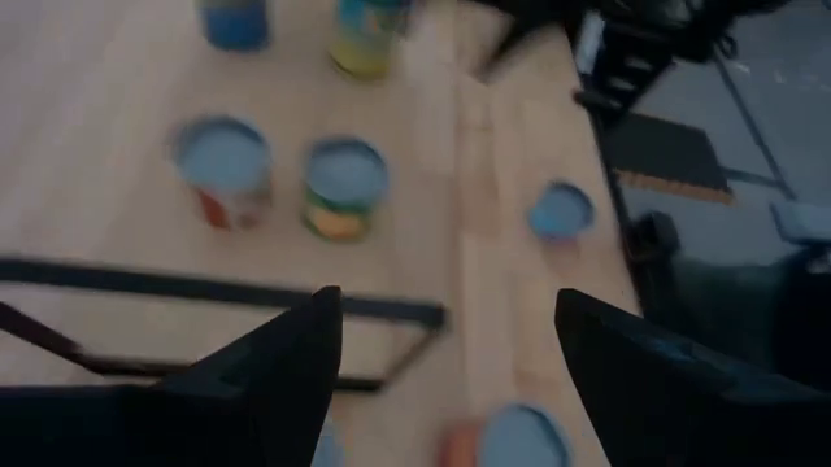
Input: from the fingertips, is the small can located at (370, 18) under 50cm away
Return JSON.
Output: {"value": true}
